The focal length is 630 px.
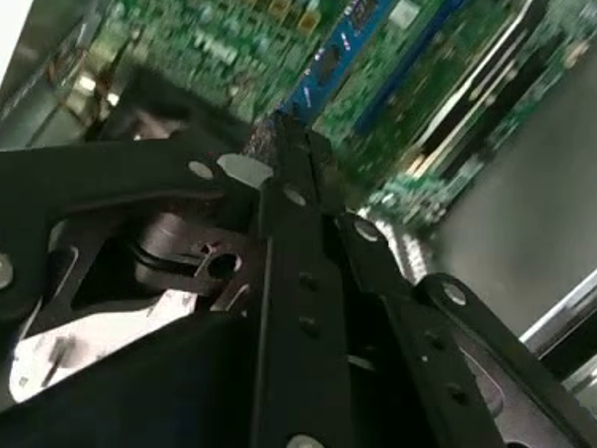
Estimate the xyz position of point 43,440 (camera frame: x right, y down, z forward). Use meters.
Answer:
(-0.025, 0.021, 0.061)

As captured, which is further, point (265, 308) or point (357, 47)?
point (357, 47)

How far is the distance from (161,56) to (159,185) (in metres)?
0.273

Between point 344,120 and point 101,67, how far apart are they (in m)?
0.146

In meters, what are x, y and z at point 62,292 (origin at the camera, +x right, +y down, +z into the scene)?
(-0.037, 0.011, 0.096)

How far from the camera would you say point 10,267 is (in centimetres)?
7.4

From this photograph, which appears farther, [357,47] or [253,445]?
[357,47]

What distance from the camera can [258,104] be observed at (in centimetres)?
37.6

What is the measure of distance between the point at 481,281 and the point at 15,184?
310mm

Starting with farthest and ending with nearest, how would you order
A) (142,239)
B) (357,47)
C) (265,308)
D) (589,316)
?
(589,316), (357,47), (142,239), (265,308)

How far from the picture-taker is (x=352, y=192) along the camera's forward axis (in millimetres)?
347

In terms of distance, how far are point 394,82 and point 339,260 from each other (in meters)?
0.260

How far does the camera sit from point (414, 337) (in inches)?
3.89

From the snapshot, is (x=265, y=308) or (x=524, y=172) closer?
(x=265, y=308)

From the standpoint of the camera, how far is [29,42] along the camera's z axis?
228 mm

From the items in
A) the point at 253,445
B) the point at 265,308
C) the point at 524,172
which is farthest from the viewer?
the point at 524,172

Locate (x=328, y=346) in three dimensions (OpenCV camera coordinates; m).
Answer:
(0.004, 0.016, 0.086)

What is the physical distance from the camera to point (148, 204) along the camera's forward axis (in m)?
0.104

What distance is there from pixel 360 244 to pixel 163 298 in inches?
1.57

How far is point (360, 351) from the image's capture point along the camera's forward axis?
0.106 metres

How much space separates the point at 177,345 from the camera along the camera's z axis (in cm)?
8.2

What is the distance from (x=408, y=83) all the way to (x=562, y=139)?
89 mm

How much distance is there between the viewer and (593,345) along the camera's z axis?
27.2 centimetres
